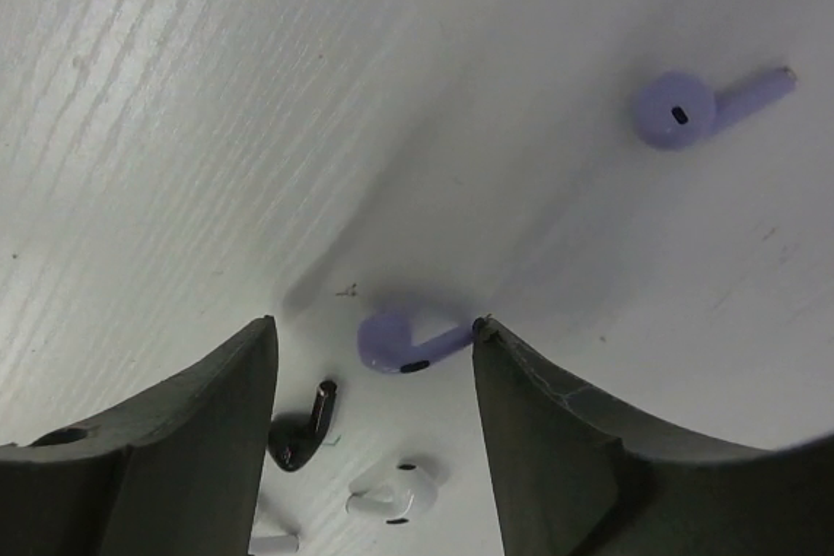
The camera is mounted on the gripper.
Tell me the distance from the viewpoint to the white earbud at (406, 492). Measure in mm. 180
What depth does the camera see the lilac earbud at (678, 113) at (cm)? 12.0
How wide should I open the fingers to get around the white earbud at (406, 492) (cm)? 1.6
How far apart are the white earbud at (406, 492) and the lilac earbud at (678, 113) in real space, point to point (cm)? 13.2
